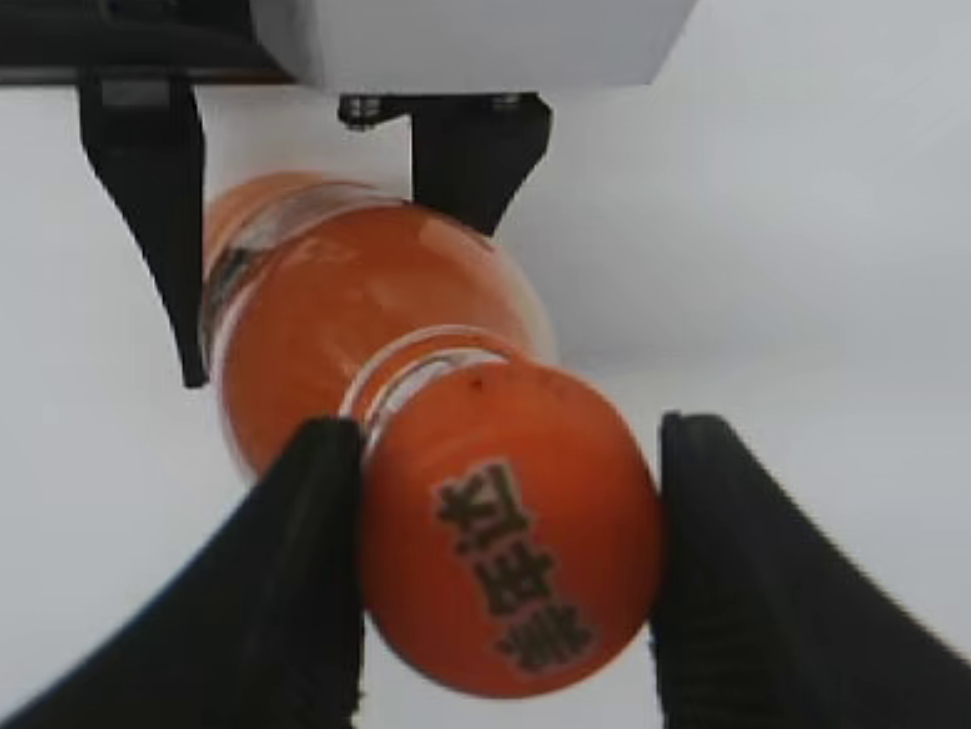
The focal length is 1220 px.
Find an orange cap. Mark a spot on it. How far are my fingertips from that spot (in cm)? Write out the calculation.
Where the fingertips would meet: pixel (515, 515), depth ≈ 12.1 cm
Orange cap: pixel (512, 543), depth ≈ 10.9 cm
Ahead = object depth - fingertip depth = 10.9 - 12.1 = -1.2 cm
Right of the fingertips ≈ 0.0 cm
Down from the fingertips ≈ 0.0 cm
Straight-line distance = sqrt(ahead^2 + right^2 + down^2) = sqrt((-1.2)^2 + 0.0^2 + 0.0^2) = 1.2 cm
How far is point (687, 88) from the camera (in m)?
0.417
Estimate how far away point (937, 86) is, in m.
0.443
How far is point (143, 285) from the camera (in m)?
0.374
